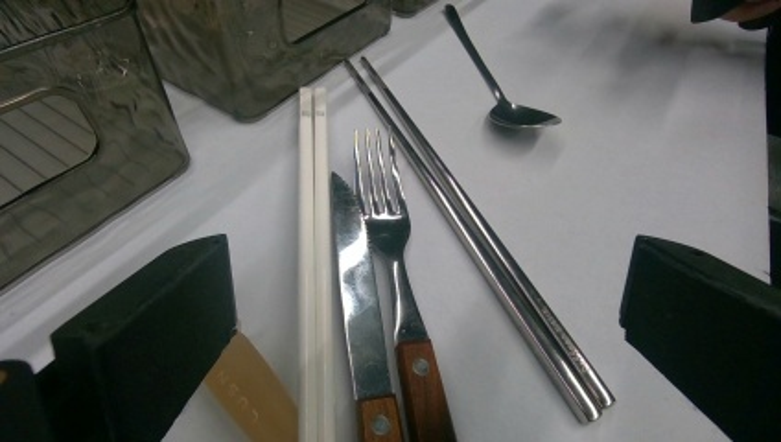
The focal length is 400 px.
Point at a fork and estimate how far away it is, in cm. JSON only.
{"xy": [393, 242], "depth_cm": 17.7}
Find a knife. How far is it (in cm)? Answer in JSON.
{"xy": [356, 297], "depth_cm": 15.6}
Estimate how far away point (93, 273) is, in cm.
15.9
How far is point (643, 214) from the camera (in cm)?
20.7
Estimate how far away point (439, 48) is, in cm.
29.5
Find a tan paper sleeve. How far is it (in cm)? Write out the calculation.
Pixel: (249, 391)
Edge pixels: (231, 415), (277, 378)
Size in pixels = √((277 - 231)² + (415 - 378)²) = 59 px
Physical size ≈ 1.8 cm
Distance from the camera = focal length × physical size / size in pixels = 400 × 1.8 / 59 = 12.2 cm
